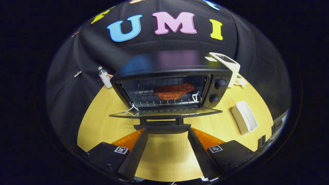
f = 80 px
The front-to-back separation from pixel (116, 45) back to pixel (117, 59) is 10.3 centimetres.
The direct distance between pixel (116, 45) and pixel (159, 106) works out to 75.8 centimetres.
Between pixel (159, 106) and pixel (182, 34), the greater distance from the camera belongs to pixel (182, 34).
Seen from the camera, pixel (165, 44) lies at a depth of 59.7 centimetres.
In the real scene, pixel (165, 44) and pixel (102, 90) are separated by 66.2 centimetres, point to point.
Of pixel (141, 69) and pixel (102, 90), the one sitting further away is pixel (102, 90).
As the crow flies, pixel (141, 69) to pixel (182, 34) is 66.7 centimetres.
